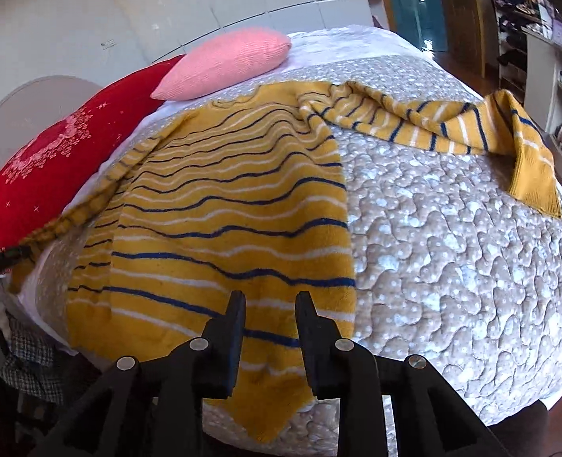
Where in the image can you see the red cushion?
(62, 146)

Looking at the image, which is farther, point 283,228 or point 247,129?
point 247,129

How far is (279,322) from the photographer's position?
143 millimetres

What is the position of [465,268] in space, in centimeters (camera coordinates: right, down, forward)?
(13.3, 2.8, 13.8)

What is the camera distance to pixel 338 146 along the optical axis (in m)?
0.25

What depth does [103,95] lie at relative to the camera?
612mm

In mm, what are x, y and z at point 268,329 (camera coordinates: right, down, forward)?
(-7, 63, 143)

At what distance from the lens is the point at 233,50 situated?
0.56 metres

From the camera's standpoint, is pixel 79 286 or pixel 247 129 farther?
pixel 247 129

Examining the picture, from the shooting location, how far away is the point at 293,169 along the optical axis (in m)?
0.23

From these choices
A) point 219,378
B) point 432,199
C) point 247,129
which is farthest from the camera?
point 247,129

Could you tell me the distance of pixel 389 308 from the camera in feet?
0.46

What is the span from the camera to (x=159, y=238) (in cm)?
23.3

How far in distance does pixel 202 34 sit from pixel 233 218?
235.2cm

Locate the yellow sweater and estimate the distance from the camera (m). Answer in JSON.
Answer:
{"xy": [233, 214], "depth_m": 0.227}

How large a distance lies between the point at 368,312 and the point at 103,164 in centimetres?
78.2

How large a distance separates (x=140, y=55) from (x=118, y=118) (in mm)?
1924

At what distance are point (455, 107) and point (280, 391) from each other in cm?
29.1

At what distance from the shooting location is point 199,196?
0.27 meters
